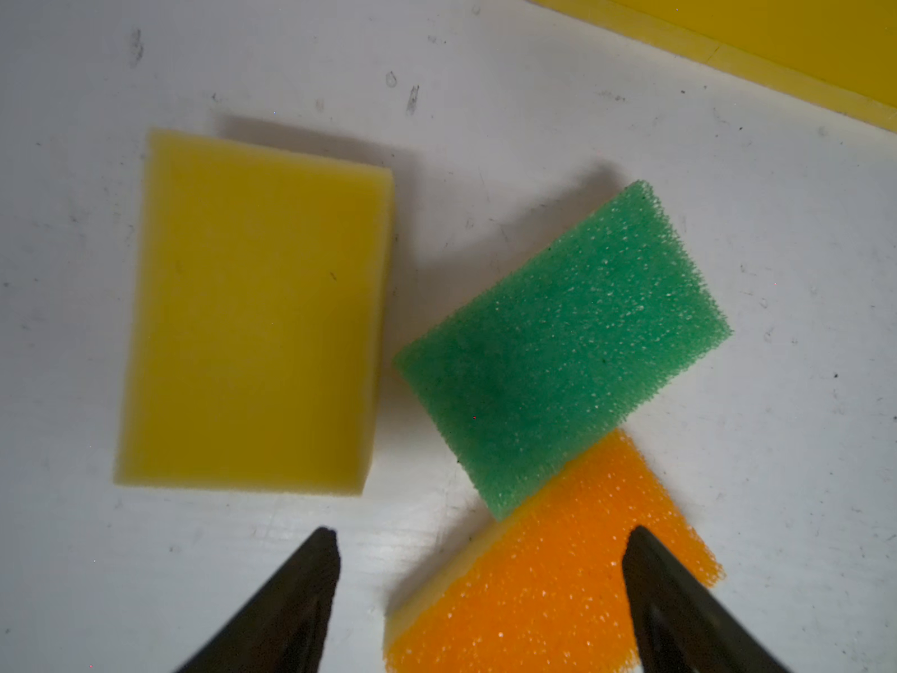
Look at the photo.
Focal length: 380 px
Operator: Which vertical way does the arm shift, in its camera's picture, to aim straight at the yellow block @ (265, 246)?
Robot: up
Operator: Can you see if the green sponge @ (534, 370) is left of the fingertips? Answer yes or no.
Robot: no
Operator: How far do I shift left or right to line up with the yellow block @ (265, 246)? Report lengths in meters. No need to be exact.
Robot: 0.06 to the left
Operator: Distance the end effector must still advance to draw even with the green sponge @ (534, 370)? Report lengths in meters. No need to be exact. Number only.
Robot: 0.05
Operator: Along the direction of approach, how far does the yellow block @ (265, 246) lie ahead of the tips? Report lengths in meters. No need to be exact. Number only.
Robot: 0.05
